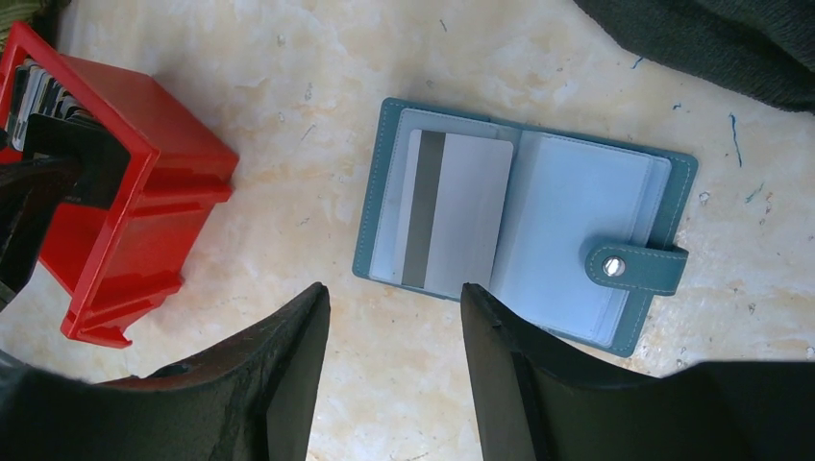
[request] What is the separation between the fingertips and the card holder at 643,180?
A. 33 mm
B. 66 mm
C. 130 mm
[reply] C
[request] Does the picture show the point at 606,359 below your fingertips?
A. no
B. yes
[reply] B
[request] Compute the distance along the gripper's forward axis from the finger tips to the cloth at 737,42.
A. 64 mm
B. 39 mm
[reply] A
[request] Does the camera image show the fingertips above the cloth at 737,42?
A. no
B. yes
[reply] A
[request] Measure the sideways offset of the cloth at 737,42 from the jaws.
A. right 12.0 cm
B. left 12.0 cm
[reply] A
